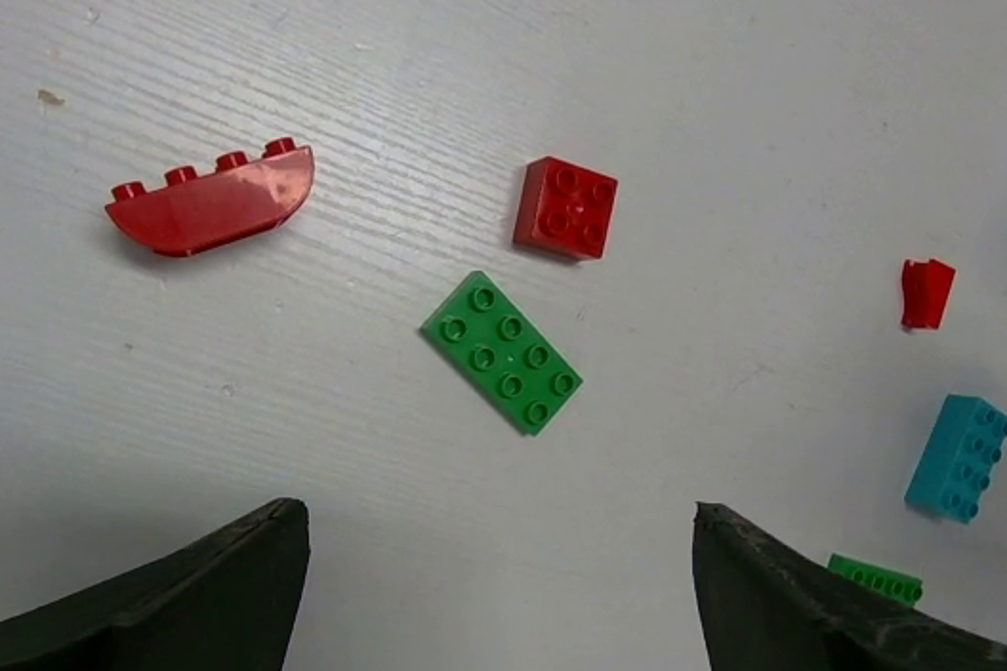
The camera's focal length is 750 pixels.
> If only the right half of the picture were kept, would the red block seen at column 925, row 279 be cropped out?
No.
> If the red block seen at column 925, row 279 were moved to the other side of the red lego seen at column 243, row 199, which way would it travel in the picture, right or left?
Left.
